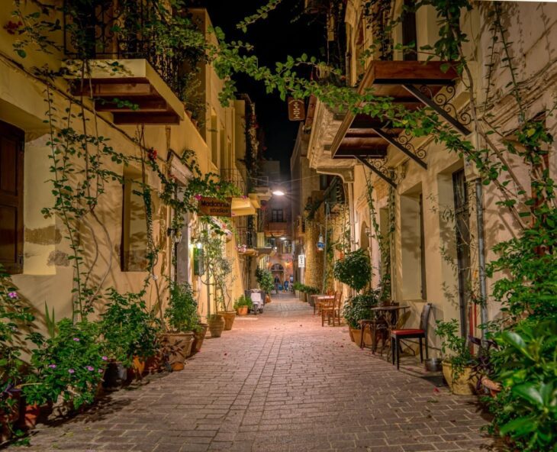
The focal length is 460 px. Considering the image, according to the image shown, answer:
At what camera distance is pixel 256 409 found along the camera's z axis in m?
5.27

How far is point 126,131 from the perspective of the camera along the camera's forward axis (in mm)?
7277

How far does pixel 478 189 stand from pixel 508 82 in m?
1.32

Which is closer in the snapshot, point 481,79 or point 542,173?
point 542,173

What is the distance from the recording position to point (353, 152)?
31.9 feet

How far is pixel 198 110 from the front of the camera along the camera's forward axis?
40.6ft

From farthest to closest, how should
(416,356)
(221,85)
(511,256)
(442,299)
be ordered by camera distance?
1. (221,85)
2. (416,356)
3. (442,299)
4. (511,256)

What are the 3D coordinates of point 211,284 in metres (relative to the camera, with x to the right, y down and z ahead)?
(-1.77, 1.54, 12.14)

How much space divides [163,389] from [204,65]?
9802mm

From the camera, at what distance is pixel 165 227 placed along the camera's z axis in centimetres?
918

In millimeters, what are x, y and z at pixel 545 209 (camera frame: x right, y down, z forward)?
(2193, -135, 3773)

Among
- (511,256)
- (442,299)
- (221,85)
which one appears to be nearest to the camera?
(511,256)

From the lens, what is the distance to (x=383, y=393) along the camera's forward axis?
226 inches

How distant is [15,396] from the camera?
4.03 meters

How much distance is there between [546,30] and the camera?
4234 millimetres

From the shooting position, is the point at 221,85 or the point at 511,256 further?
the point at 221,85

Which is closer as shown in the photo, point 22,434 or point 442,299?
point 22,434

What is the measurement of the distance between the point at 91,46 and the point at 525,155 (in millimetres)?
5028

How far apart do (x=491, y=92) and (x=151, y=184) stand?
5721mm

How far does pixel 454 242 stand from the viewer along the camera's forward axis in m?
6.98

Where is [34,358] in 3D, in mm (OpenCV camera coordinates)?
(-2305, 1252, 4340)

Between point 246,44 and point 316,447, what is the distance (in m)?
4.36

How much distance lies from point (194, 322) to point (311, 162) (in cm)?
609
